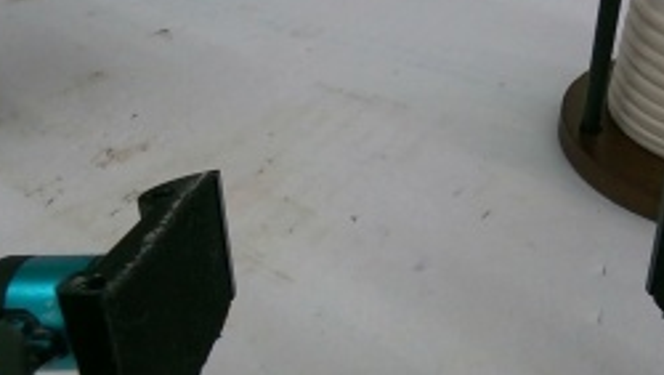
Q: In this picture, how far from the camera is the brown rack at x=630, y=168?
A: 18.6 centimetres.
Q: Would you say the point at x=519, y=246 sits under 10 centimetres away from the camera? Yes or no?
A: No.
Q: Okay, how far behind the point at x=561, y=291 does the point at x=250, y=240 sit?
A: 3.2 centimetres.
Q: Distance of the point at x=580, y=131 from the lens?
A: 20.5 centimetres.
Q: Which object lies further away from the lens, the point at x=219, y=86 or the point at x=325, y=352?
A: The point at x=219, y=86.
